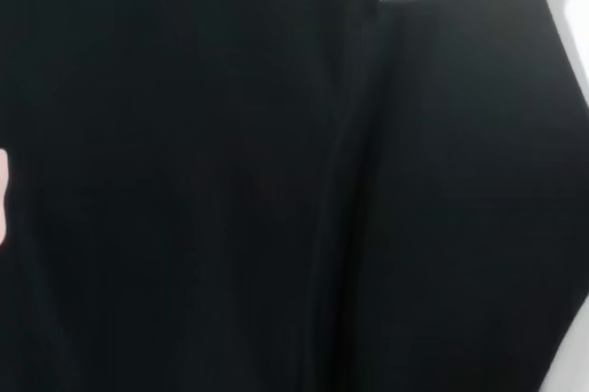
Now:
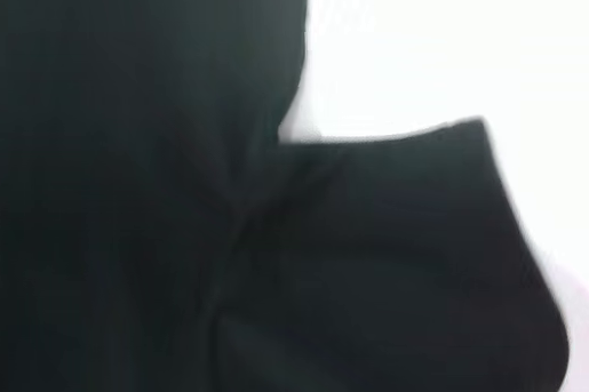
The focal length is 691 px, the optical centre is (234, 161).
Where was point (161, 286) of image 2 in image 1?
[261, 208]
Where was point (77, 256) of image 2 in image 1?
[167, 185]
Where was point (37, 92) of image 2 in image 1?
[106, 16]
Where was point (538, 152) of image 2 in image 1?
out of view
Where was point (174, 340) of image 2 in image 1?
[281, 263]
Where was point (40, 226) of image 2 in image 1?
[125, 158]
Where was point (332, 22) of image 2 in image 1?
out of view
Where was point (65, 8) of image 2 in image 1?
out of view
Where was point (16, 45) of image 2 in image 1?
out of view
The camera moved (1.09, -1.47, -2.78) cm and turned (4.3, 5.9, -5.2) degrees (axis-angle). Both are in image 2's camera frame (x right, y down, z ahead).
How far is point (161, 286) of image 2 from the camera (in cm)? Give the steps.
Match in image 1: (261, 208)
Lens distortion: small
Without the rotation = (261, 208) rotated by (-4.3, -5.9, 5.2) degrees = (183, 260)
Shift in y = 260 − 286 = -26 px
Pixels from centre = 260 − 161 = 99 px
Depth = (focal length × move down − pixels from centre × move ahead) ÷ shift = (691 × (-1.47) − 99 × (-2.78)) ÷ (-26) = (-1015.77 − (-275.22)) ÷ (-26) = -740.55 ÷ (-26) = 28.5 cm
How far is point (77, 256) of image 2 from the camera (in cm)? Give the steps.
Match in image 1: (167, 185)
Lens distortion: small
Without the rotation = (167, 185) rotated by (-4.3, -5.9, 5.2) degrees = (89, 228)
Shift in y = 228 − 256 = -28 px
Pixels from centre = 228 − 161 = 67 px
Depth = (focal length × move down − pixels from centre × move ahead) ÷ shift = (691 × (-1.47) − 67 × (-2.78)) ÷ (-28) = (-1015.77 − (-186.26)) ÷ (-28) = -829.51 ÷ (-28) = 29.6 cm
